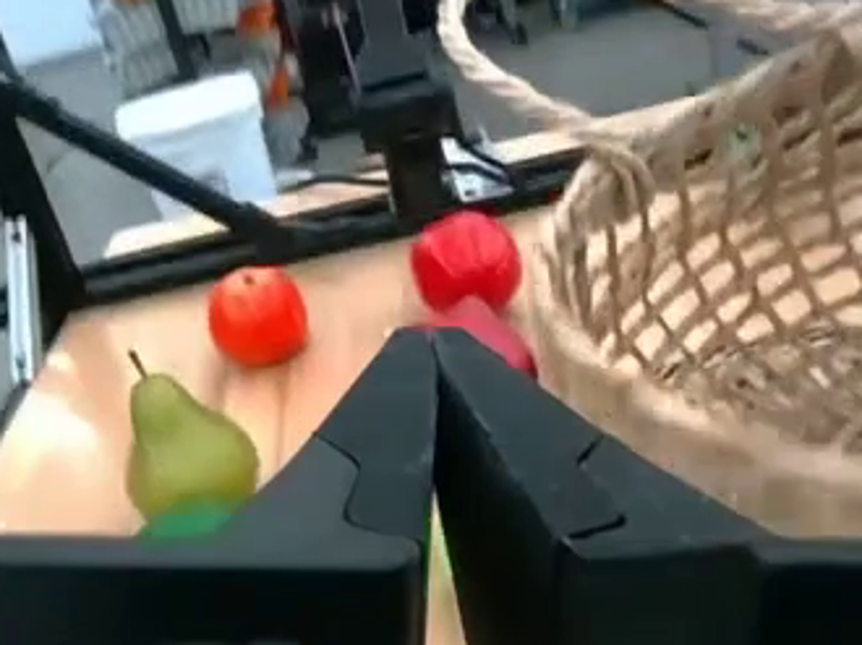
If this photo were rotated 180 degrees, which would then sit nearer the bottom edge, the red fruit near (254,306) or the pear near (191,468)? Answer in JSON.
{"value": "the red fruit"}
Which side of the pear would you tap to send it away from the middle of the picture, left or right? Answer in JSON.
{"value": "right"}
